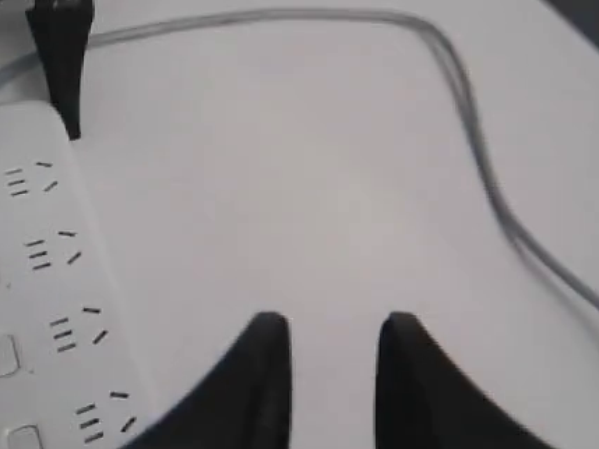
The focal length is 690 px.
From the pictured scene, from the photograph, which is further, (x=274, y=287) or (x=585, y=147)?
(x=585, y=147)

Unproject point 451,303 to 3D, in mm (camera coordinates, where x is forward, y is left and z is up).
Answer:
(396, -88, -46)

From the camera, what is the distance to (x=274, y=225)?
15.66 inches

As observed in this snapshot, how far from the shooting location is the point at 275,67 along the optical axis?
0.46m

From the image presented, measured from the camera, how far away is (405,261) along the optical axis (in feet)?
1.32

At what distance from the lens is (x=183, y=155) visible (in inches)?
16.10

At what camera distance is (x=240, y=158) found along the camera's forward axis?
1.364 feet

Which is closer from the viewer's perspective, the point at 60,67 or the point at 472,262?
the point at 60,67

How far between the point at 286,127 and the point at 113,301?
163mm

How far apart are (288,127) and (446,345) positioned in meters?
0.17

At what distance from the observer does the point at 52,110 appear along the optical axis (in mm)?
375

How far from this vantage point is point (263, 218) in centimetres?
39.8

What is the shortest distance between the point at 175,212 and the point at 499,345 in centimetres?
19.8

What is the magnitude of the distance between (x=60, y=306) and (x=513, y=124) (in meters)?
0.32

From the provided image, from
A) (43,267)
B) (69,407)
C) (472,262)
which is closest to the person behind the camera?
(69,407)

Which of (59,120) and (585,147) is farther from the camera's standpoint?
(585,147)

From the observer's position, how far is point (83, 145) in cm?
39.9

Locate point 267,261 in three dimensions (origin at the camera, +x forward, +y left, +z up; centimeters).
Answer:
(38.6, 1.8, -2.1)

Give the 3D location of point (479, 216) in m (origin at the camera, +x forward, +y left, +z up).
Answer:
(0.429, -0.113, 0.005)

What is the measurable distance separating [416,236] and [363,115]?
0.09 m

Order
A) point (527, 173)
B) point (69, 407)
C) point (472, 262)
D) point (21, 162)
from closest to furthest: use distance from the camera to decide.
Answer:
point (69, 407), point (21, 162), point (472, 262), point (527, 173)

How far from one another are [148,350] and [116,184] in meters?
0.10

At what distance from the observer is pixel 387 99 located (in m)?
0.46
